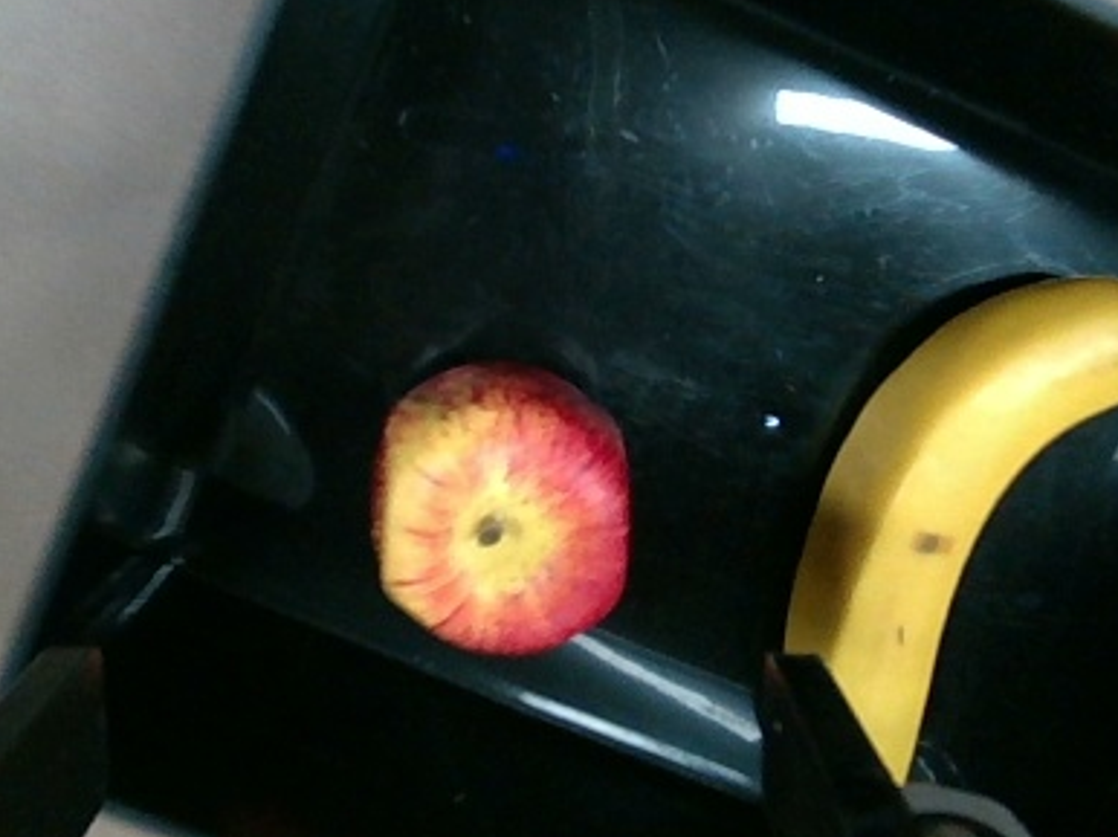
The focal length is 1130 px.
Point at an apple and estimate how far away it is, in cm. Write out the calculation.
Pixel: (499, 479)
Edges: (499, 363), (499, 653)
Size in pixels = 653 - 363 = 290 px
Actual size ≈ 7.2 cm
Distance from the camera = focal length · actual size / size in pixels = 1130 · 7.2 / 290 = 28.1 cm
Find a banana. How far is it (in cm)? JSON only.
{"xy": [1052, 351], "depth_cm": 29.5}
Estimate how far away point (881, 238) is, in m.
0.322
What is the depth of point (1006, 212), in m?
0.321
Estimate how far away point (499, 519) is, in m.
0.270
